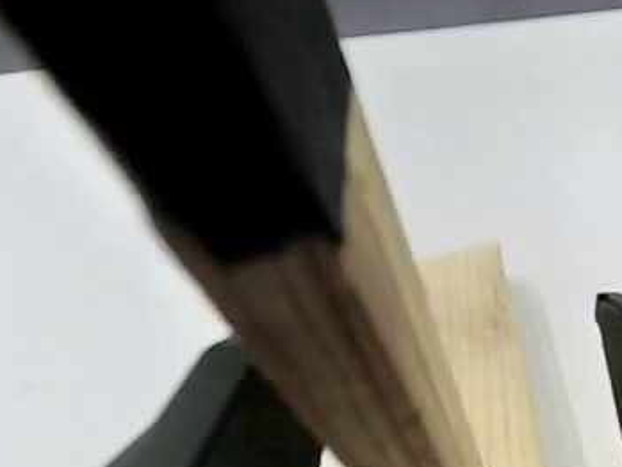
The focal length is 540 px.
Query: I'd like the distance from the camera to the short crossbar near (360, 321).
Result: approx. 0.048 m
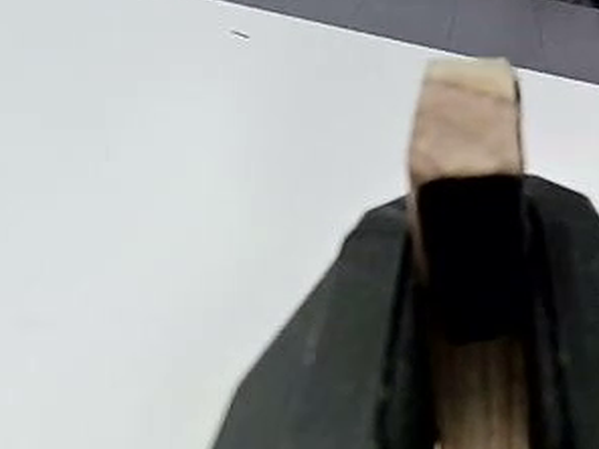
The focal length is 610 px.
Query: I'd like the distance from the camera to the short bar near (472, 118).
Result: approx. 0.070 m
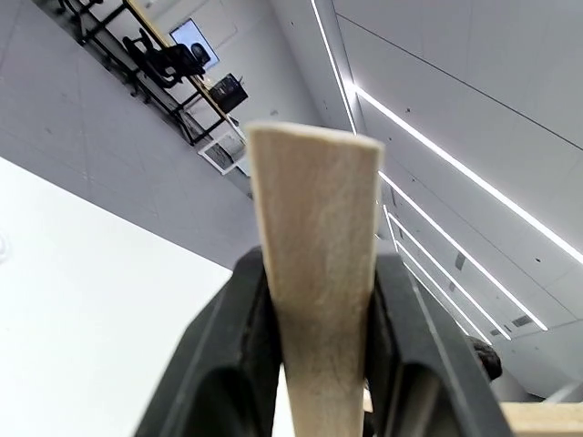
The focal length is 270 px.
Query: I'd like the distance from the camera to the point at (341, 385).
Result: approx. 0.076 m
